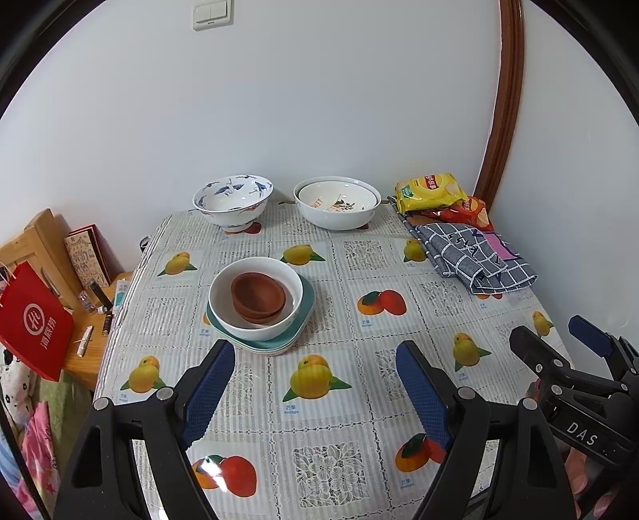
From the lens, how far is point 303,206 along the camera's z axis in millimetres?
477

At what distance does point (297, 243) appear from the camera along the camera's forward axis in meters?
0.49

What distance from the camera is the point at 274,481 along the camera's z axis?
0.663ft

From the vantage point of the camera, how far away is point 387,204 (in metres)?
0.64

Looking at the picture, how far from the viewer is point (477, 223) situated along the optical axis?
0.52 metres

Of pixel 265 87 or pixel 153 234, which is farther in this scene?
pixel 153 234

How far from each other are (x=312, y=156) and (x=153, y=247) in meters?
0.44

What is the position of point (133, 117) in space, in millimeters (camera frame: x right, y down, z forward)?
(-450, -399, 383)

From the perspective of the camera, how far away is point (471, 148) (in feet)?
1.86

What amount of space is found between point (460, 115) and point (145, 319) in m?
0.90

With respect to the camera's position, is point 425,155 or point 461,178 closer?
point 425,155

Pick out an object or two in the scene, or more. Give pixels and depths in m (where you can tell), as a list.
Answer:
- large white bowl [336,212]
- folded checked cloth [475,256]
- red paper bag [32,324]
- blue-patterned bowl [234,202]: 0.560 m
- fruit-print table [332,460]: 0.223 m
- wooden stand [44,244]

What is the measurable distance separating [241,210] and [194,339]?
252 millimetres

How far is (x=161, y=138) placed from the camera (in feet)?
1.47

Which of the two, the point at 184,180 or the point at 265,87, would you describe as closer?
the point at 265,87

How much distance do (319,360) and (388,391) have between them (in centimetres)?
10.2

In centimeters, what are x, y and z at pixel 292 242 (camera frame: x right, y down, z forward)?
(-4.6, -7.4, 49.6)

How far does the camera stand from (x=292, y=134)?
1.686 ft
